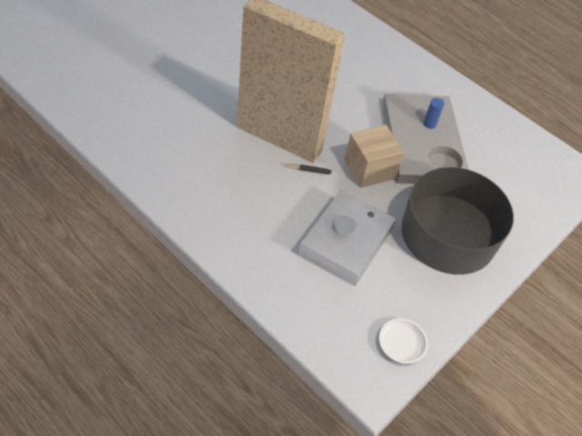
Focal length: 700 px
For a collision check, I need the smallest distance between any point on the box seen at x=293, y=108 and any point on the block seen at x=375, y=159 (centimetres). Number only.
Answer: 3.1
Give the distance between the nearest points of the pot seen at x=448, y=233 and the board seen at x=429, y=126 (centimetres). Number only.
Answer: 1.8
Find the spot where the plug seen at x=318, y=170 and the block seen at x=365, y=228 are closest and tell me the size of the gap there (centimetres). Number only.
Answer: 4.2
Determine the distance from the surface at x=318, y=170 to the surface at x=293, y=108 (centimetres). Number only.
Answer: 9.0
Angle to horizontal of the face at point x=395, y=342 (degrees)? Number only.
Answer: 0
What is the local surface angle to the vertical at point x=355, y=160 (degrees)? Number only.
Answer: 0
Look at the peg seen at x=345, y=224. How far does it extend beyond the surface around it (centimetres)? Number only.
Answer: 0.7
